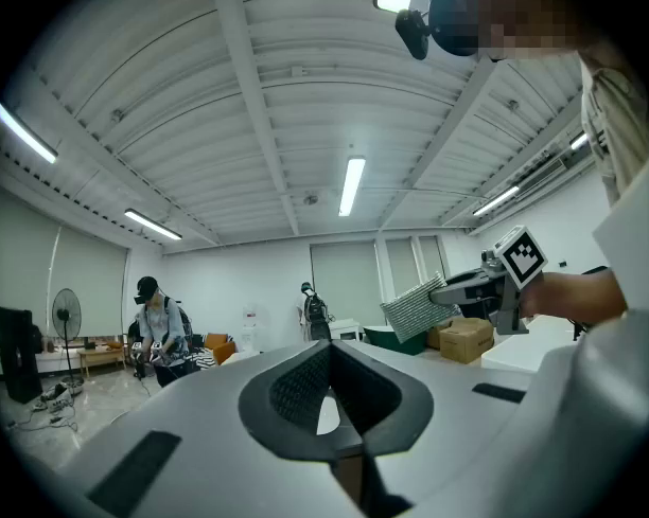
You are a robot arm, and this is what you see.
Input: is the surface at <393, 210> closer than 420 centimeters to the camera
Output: Yes.
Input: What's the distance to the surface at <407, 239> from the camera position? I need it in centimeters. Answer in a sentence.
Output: From the lens, the surface at <407, 239> is about 381.1 centimeters away.
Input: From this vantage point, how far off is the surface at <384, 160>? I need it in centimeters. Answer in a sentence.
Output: In camera coordinates, the surface at <384, 160> has a depth of 184.4 centimeters.
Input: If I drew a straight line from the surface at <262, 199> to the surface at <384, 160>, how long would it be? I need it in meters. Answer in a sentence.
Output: The Euclidean distance from the surface at <262, 199> to the surface at <384, 160> measures 1.894 meters.
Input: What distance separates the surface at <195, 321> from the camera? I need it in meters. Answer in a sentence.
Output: From the viewpoint of this photo, the surface at <195, 321> is 2.984 meters away.
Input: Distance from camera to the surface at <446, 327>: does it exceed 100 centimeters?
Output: Yes.
